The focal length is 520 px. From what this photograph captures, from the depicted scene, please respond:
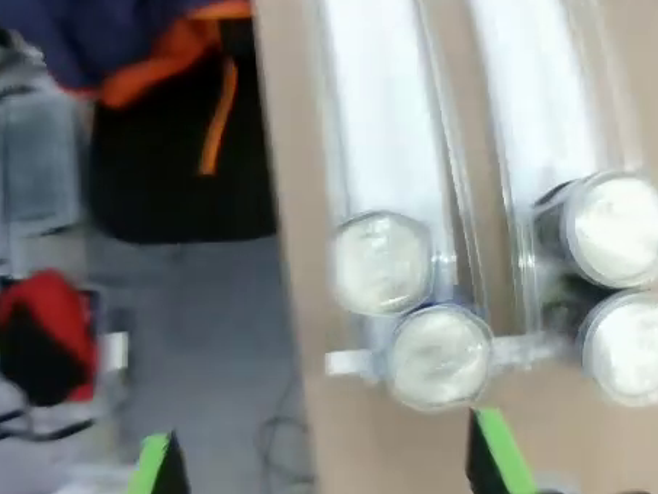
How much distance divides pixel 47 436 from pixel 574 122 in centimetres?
158.4

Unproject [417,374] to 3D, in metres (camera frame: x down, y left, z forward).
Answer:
(0.059, -0.042, 0.240)

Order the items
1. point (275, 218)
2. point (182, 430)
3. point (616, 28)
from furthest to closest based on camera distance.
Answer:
point (182, 430) > point (275, 218) > point (616, 28)

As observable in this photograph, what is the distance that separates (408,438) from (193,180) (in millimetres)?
720

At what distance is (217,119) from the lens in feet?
3.13

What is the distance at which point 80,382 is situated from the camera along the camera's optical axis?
128.3cm

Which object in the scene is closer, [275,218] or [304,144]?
[304,144]

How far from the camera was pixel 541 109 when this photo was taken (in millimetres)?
359

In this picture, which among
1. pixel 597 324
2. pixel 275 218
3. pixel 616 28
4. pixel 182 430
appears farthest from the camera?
pixel 182 430

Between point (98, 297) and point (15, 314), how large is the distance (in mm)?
244

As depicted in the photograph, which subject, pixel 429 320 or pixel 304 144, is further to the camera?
pixel 304 144

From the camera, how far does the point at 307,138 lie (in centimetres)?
40.2

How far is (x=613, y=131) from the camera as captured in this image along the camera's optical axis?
0.35m

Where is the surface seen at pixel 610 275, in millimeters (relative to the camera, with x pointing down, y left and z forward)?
(11, -129, 217)

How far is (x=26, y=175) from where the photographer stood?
1.38 metres

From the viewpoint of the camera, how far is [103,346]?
134.2cm

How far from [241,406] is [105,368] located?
1.319ft

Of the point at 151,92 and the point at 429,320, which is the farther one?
the point at 151,92

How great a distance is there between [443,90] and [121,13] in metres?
0.64

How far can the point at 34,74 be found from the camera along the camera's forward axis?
4.818 ft

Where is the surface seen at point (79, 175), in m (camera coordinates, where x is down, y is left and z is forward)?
(-0.216, 0.712, 1.382)

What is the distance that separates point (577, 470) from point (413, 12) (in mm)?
378

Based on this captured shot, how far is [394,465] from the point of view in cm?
38.5
